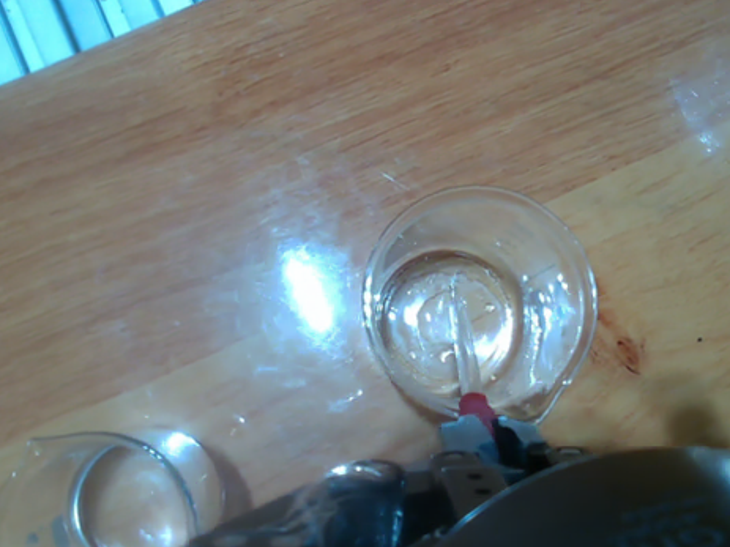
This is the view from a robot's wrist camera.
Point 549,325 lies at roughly 33 centimetres from the camera.
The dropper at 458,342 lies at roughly 34 centimetres from the camera.
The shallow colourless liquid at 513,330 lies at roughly 34 centimetres from the camera.
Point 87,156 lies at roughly 35 centimetres from the camera.
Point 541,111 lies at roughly 36 centimetres from the camera.
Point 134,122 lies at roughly 35 centimetres from the camera.
